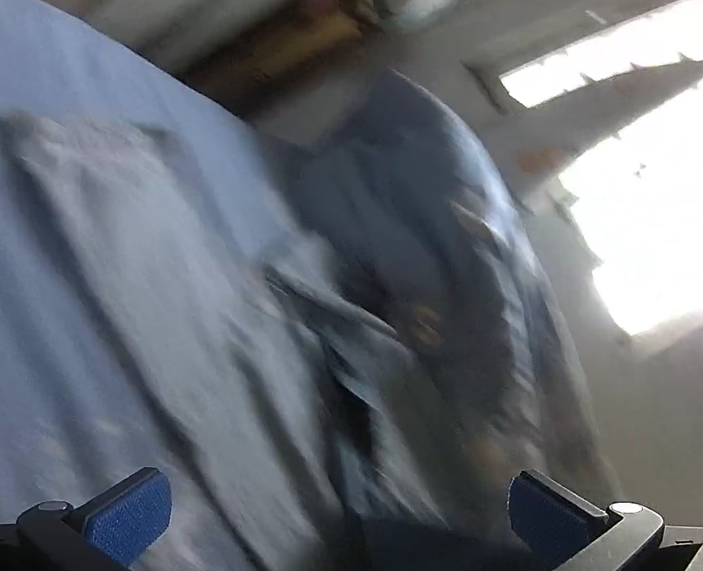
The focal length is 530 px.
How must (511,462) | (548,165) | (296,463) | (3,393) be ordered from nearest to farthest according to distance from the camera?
(3,393) → (296,463) → (511,462) → (548,165)

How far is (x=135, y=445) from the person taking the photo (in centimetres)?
23.3

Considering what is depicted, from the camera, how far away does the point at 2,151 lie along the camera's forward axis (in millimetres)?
238

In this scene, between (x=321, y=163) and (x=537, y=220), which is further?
(x=537, y=220)

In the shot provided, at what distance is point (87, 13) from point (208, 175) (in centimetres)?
46.8

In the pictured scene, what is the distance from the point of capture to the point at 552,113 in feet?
4.059

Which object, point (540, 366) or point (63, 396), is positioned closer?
point (63, 396)

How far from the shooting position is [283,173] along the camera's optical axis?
0.873 meters

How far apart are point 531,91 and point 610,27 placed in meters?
0.352

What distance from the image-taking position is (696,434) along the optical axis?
127.5 cm

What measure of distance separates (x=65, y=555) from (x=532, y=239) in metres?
1.408

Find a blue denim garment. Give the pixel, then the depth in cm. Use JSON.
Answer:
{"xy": [400, 291], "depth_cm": 78.7}

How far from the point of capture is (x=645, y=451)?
1.308m

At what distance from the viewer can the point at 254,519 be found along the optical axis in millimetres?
286

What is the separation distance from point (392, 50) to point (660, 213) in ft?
2.935

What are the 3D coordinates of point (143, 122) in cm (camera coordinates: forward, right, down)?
(43.3, -18.2, -14.8)

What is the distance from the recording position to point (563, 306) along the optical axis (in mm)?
1354

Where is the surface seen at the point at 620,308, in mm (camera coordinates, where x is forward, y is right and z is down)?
(1399, 772, 47)
